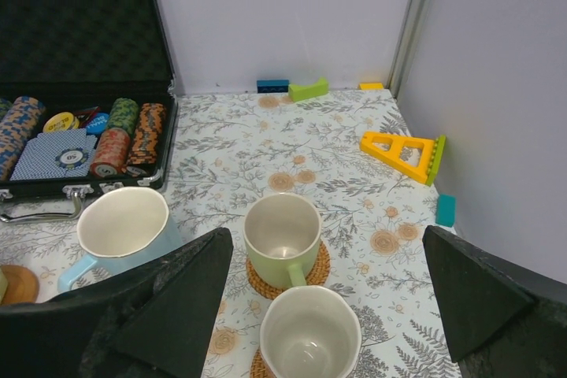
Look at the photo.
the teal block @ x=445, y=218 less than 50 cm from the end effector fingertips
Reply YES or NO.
YES.
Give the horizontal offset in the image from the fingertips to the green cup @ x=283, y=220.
5.3 cm left.
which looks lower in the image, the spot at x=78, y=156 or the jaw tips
The jaw tips are lower in the image.
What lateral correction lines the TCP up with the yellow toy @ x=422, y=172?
Around 15.1 cm right.
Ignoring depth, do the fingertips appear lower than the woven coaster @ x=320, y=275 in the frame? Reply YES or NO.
NO.
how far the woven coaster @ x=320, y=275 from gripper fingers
Looks like 29.3 cm.
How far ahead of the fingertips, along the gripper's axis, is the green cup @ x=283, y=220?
Still 14.8 cm.
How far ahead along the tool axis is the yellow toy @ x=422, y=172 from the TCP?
Approx. 29.5 cm.
